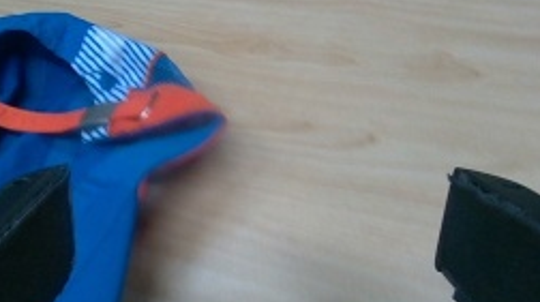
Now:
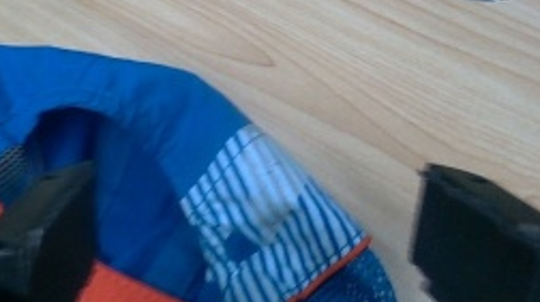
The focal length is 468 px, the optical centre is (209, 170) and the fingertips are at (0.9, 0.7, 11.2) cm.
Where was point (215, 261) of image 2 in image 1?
[97, 93]
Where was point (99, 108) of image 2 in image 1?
[20, 28]
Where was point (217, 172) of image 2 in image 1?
[85, 45]
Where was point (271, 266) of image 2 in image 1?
[123, 82]
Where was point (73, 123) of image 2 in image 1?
[12, 56]
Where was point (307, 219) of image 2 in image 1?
[132, 51]
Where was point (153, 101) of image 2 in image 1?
[48, 25]
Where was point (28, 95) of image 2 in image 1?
out of view
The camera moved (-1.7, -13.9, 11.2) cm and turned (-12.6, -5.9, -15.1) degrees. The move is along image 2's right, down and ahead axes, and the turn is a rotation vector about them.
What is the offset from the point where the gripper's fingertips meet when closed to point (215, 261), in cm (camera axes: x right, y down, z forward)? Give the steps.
Same point in image 1: (97, 93)
Lens distortion: small
Corrected for the turn = (97, 93) rotated by (12.6, 5.9, 15.1) degrees = (180, -37)
Disparity in y = -37 - 261 = -298 px
Pixels from centre = -37 - 170 = -207 px
Depth = (focal length · move down - pixels from centre · move ahead) / disparity = (468 · (-13.9) - (-207) · 11.2) / (-298) = (-6505.2 - (-2318.4)) / (-298) = -4186.8 / (-298) = 14.0 cm
Right of the camera = (x - centre x) · depth / focal length = (215 - 209) · 14.0 / 468 = 0.2 cm
Down from the camera = (y - centre y) · depth / focal length = (261 - 170) · 14.0 / 468 = 2.7 cm
From the fingertips = (right, down, depth) - fingertips = (0.2, 2.7, 14.0) - (0.9, 0.7, 11.2) = (-0.7, 2.0, 2.8) cm
Is that point where the fingertips would close? no
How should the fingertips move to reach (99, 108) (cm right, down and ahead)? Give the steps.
Same point in image 1: (20, 28)
Lens distortion: small
Corrected for the turn = (20, 28) rotated by (12.6, 5.9, 15.1) degrees = (117, -130)
Disparity in y = -130 - 108 = -238 px
Pixels from centre = -130 - 170 = -300 px
Depth = (focal length · move down - pixels from centre · move ahead) / disparity = (468 · (-13.9) - (-300) · 11.2) / (-238) = (-6505.2 - (-3360)) / (-238) = -3145.2 / (-238) = 13.2 cm
Right of the camera = (x - centre x) · depth / focal length = (99 - 209) · 13.2 / 468 = -3.1 cm
Down from the camera = (y - centre y) · depth / focal length = (108 - 170) · 13.2 / 468 = -1.7 cm
From the fingertips = (right, down, depth) - fingertips = (-3.1, -1.7, 13.2) - (0.9, 0.7, 11.2) = (-4.0, -2.4, 2.0) cm
Is that point where the fingertips would close? no
